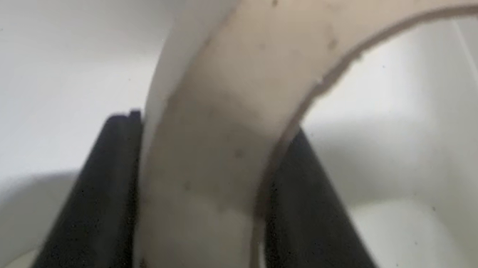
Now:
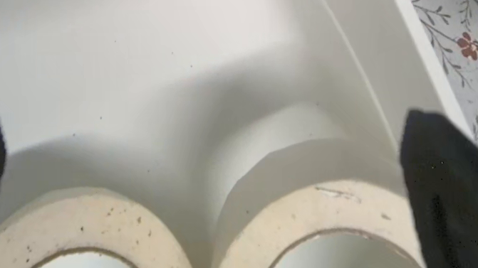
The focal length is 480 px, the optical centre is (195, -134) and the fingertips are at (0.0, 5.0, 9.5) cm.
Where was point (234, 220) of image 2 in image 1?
out of view
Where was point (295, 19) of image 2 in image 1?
[429, 93]
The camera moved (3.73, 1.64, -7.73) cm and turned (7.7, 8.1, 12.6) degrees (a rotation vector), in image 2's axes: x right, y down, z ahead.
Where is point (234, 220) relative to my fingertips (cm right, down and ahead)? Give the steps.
In image 1: out of view, so can't triangulate
Depth by eye ≈ 21.4 cm
Right of the camera ≈ 1.8 cm
Down from the camera ≈ 14.8 cm
Offset = (right, down, depth) - fingertips = (1.8, 14.8, 21.4) - (0.0, 5.0, 9.5) = (1.8, 9.8, 11.9) cm
Between the fingers? no
